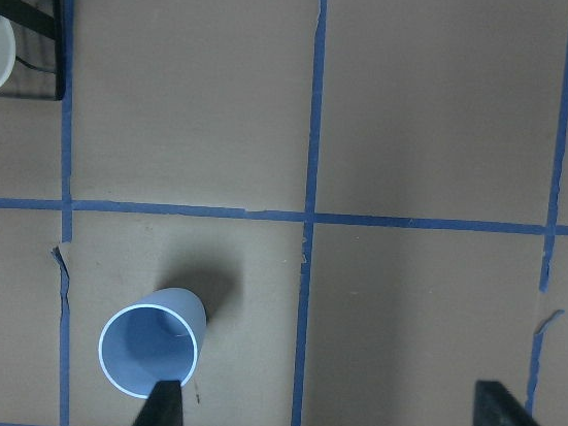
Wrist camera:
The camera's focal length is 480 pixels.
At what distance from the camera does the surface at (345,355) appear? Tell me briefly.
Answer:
About 19.2 inches.
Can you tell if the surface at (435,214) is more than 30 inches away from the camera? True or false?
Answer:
false
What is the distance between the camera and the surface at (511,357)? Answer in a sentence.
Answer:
The camera is 19.1 inches from the surface at (511,357).
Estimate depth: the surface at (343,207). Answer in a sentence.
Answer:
Its depth is about 18.7 inches.
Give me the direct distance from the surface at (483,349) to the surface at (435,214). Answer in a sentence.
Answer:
They're about 5.8 inches apart.
